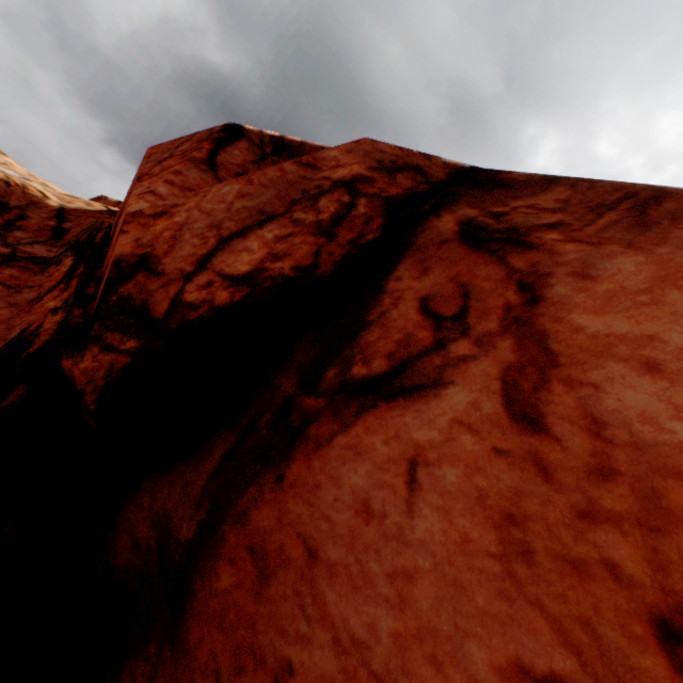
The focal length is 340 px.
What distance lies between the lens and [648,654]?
2080 mm

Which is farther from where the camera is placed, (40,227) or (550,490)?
(40,227)

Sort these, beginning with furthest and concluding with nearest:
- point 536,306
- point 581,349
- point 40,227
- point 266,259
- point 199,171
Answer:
point 40,227
point 199,171
point 266,259
point 536,306
point 581,349

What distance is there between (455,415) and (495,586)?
135 centimetres

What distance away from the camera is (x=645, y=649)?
209 cm

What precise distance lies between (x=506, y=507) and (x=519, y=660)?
0.95 metres

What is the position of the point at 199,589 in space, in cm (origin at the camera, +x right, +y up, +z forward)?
(-164, -286, 393)

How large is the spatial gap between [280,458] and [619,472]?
3289mm

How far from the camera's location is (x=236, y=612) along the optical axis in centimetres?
353

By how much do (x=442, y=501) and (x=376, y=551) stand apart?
0.76m

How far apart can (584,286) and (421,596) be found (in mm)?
3183

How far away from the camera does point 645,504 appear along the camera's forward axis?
239 cm

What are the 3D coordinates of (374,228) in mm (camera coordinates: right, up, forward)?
(426, 1473, 4469)

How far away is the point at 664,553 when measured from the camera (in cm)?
224

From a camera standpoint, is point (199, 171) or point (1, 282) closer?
point (199, 171)

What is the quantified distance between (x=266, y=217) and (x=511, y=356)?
3.77 metres

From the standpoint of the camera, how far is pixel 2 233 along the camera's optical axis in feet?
23.7

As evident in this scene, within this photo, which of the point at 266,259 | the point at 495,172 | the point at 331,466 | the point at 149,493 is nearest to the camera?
the point at 331,466

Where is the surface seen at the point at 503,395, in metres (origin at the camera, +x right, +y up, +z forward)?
(1.51, -0.50, 3.19)

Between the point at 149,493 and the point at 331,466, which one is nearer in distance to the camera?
the point at 331,466

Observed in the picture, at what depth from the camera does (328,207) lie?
14.9 ft

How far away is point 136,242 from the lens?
507cm

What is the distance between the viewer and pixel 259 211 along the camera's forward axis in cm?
500
